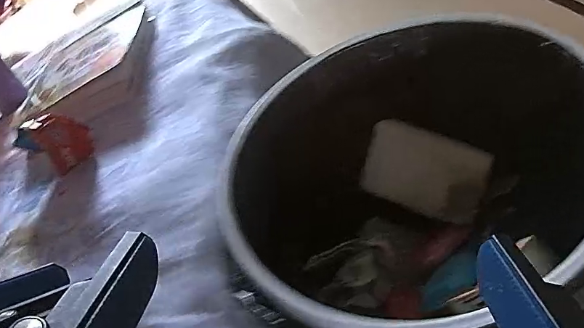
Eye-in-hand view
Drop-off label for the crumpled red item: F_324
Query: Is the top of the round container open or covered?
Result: Open
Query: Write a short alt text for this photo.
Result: A gripper reaches over a round dark bin with assorted items inside, beside a pale cloth.
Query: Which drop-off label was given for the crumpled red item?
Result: F_324
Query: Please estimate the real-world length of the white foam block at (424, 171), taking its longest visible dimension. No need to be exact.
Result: 8 cm.
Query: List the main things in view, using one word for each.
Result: Bin, cloth, book, wrapper, gripper
